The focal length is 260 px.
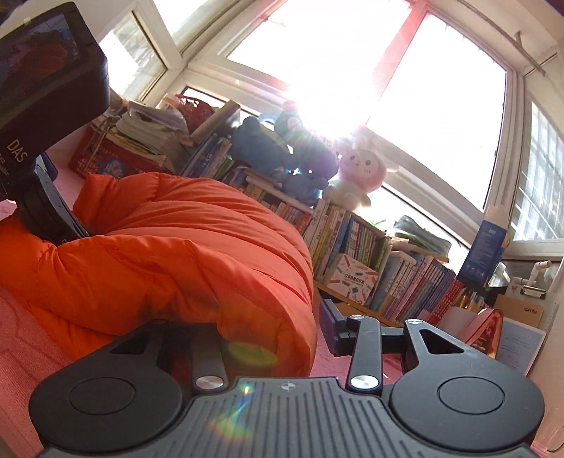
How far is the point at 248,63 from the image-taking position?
2.951 feet

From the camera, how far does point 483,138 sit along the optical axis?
0.907m

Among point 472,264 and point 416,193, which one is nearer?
point 472,264

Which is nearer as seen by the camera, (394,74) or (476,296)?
(476,296)

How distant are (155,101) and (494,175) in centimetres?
147.6

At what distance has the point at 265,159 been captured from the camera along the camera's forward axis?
2.252 feet

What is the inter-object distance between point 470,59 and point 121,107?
166.6 centimetres

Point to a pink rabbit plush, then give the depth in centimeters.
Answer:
(359, 169), 76.6 centimeters

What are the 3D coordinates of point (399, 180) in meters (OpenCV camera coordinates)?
(0.398, -0.219, 0.873)

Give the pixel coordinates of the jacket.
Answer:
(169, 240)

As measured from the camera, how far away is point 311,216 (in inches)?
26.59

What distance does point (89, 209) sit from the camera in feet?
0.661

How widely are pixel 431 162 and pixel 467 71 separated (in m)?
0.680

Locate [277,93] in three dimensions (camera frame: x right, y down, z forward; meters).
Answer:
(-0.037, -0.528, 0.839)

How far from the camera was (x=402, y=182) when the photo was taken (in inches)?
34.40

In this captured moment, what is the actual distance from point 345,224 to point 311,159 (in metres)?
0.207

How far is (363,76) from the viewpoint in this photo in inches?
34.95

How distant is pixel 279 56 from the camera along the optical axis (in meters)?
0.898

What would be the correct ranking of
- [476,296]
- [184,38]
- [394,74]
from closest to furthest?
[476,296]
[184,38]
[394,74]
